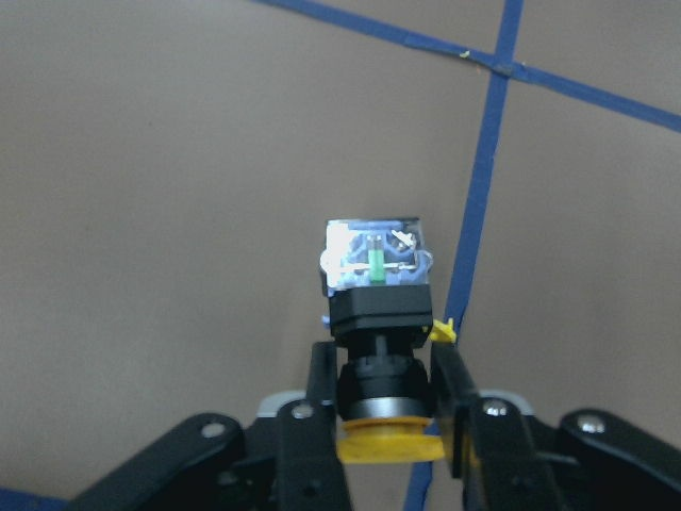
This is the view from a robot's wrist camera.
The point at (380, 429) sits 0.138 m from the camera.
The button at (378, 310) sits 0.150 m from the camera.
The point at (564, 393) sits 0.217 m from the camera.
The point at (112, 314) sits 0.195 m from the camera.
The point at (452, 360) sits 0.143 m from the camera.
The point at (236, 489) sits 0.102 m from the camera.
